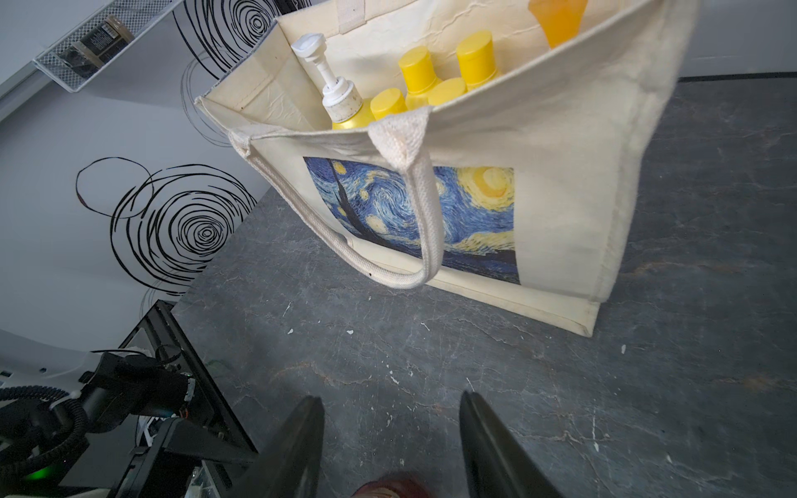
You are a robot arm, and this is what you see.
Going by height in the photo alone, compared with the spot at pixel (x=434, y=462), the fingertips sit higher.
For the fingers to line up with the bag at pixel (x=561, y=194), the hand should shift 101 millimeters to the right.
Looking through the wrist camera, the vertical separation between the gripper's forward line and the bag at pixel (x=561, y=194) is 40 millimeters up.
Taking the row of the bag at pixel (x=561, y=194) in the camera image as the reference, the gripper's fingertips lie below it.
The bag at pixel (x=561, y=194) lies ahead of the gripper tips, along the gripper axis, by 102 millimeters.
